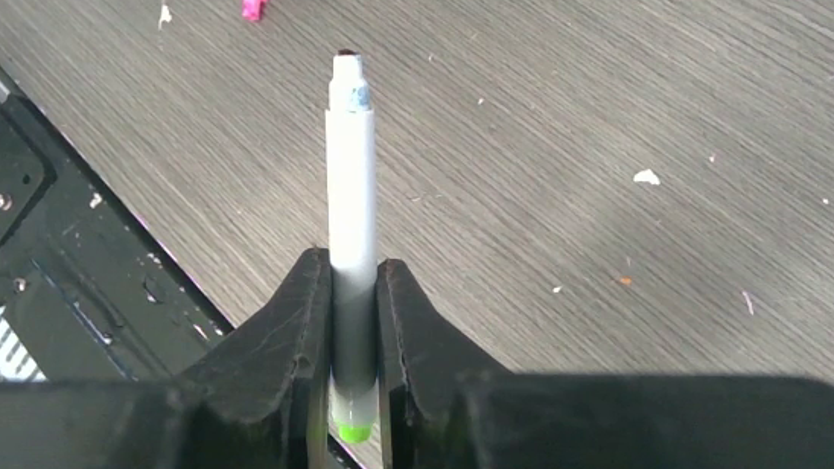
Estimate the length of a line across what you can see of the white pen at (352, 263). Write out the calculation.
Physical span: about 7.6 cm
Edges: (349, 50), (355, 442)
Apparent span = sqrt((355 - 349)^2 + (442 - 50)^2) = 392 px
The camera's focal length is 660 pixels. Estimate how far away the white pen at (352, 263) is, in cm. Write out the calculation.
Distance = focal length * physical span / apparent span = 660 * 7.6 / 392 = 12.8 cm
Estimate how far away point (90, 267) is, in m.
0.387
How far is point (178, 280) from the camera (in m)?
0.367
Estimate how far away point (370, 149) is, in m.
0.123
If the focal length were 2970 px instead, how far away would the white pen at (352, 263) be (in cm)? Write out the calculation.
Distance = focal length * physical span / apparent span = 2970 * 7.6 / 392 = 57.6 cm
